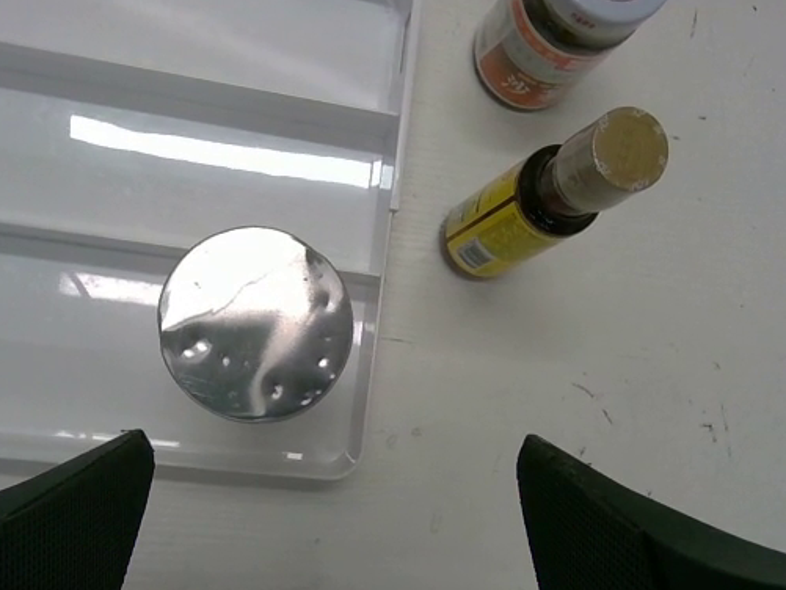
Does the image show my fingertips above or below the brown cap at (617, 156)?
below
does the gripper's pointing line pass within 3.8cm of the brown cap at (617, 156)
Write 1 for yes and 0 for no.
0
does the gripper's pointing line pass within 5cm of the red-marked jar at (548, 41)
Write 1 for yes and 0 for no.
0
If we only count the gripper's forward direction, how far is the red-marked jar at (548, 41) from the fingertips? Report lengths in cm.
21.9cm
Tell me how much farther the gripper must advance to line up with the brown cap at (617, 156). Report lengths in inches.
3.9in
